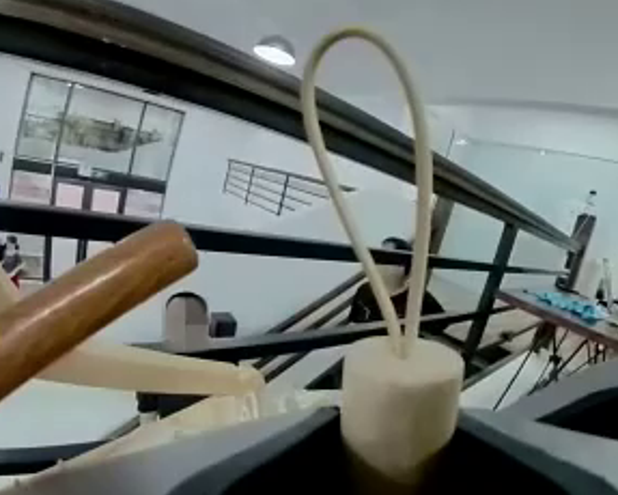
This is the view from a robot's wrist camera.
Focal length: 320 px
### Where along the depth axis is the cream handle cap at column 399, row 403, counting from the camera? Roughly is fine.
0.08 m.

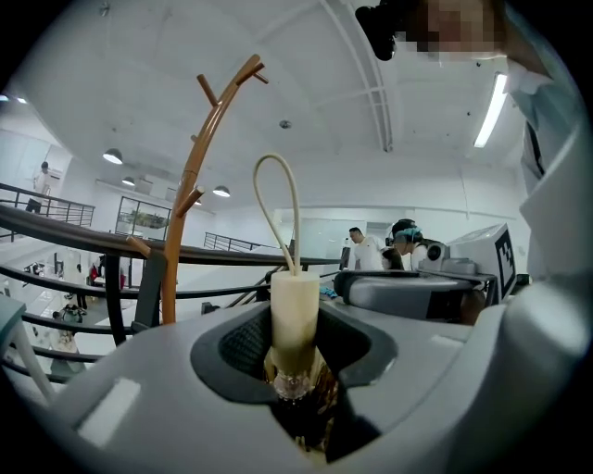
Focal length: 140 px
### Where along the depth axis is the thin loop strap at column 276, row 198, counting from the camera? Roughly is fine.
3.99 m.

